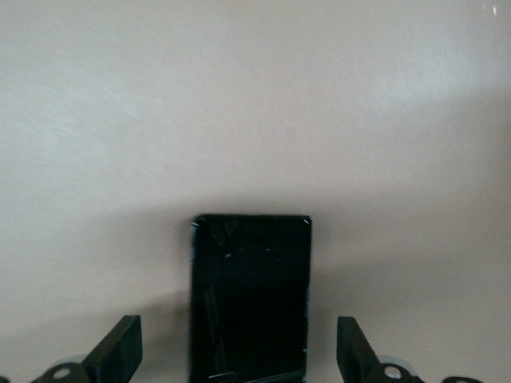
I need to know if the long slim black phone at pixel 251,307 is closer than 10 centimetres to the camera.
No

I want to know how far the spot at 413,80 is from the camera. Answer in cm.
21.3

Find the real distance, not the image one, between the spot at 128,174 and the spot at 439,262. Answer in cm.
21.0

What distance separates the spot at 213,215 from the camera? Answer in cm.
17.5

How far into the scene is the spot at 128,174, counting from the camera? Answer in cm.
18.3

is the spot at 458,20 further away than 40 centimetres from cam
No

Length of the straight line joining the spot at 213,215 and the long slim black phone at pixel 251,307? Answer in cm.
5.3

